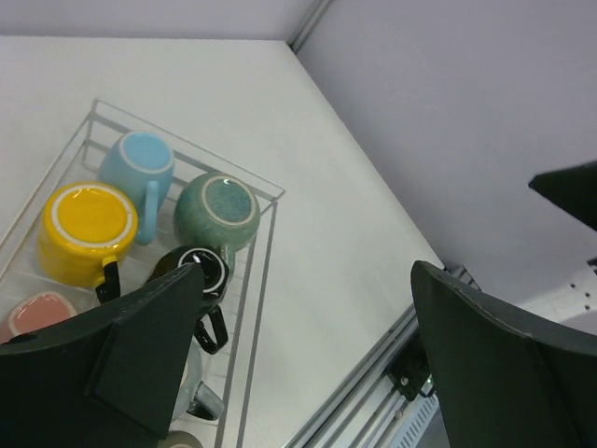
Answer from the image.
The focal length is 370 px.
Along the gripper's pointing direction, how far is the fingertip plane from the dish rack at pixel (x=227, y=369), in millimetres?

approximately 82 mm

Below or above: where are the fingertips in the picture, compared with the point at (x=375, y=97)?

below

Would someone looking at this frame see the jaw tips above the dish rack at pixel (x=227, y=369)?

yes

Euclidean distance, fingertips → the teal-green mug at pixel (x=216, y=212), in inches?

approximately 11.9 in

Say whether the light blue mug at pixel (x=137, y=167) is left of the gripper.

yes

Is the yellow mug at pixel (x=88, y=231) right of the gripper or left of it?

left

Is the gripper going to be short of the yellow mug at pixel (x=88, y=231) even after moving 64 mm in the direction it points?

yes

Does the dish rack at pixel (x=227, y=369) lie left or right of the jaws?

left

